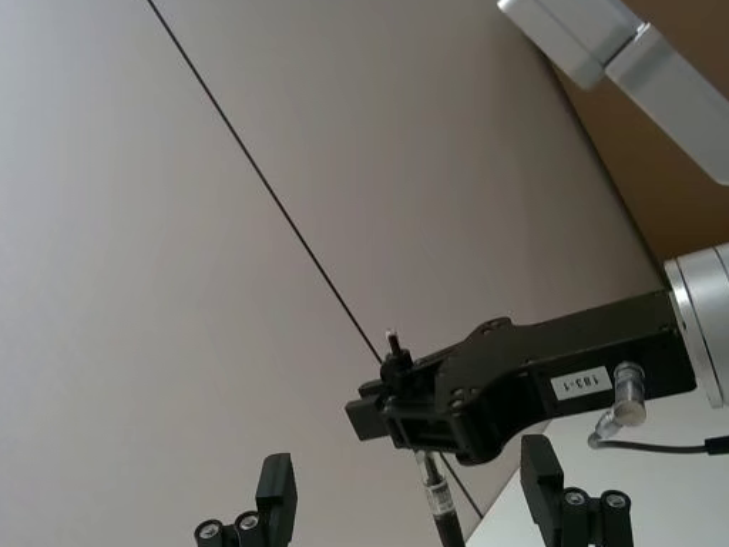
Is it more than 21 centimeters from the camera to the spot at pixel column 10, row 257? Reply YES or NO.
YES.
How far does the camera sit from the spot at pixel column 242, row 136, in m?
About 0.570 meters.
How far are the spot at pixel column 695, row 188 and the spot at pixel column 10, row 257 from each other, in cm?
About 84.5 centimeters.
